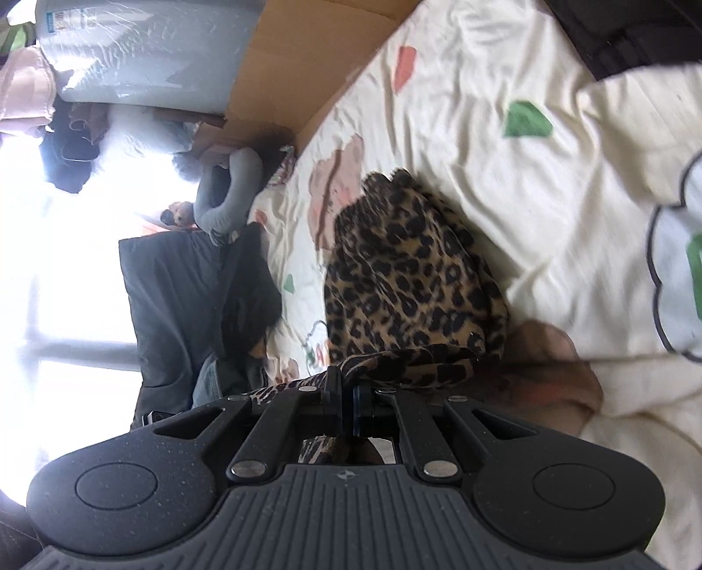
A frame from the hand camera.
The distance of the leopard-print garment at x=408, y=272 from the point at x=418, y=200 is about 6.9 cm.
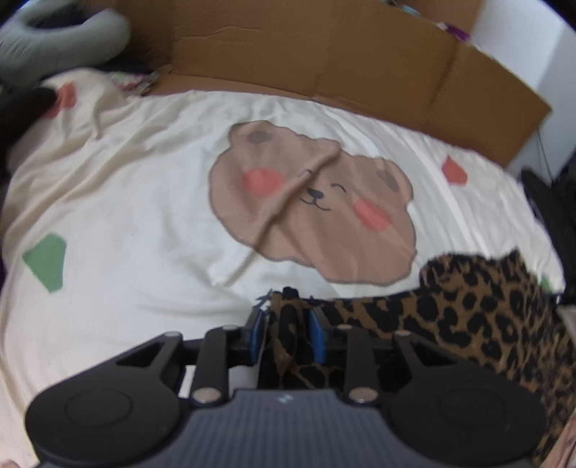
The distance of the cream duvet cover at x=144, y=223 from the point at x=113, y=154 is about 9.5 cm.
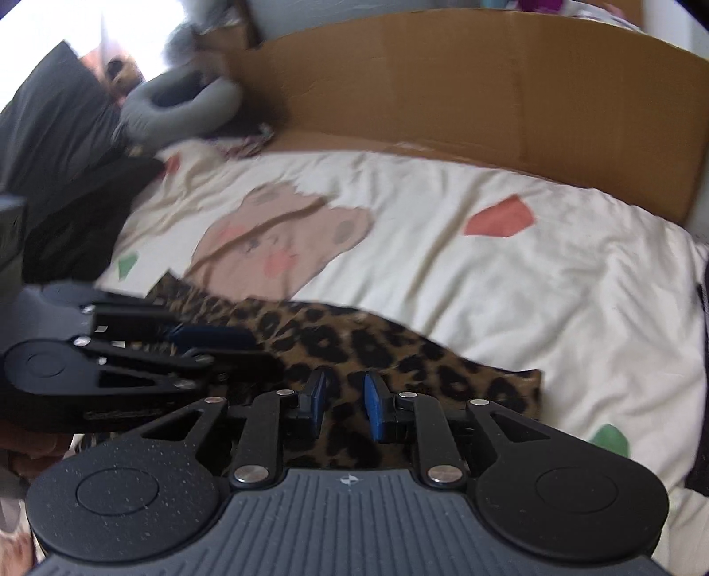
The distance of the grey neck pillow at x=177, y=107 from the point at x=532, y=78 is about 62.9 cm.
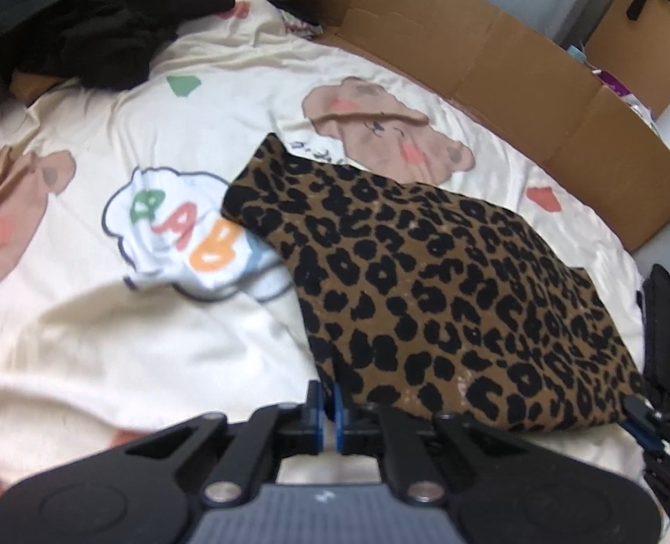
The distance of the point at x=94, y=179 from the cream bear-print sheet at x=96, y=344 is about 14.5 cm.
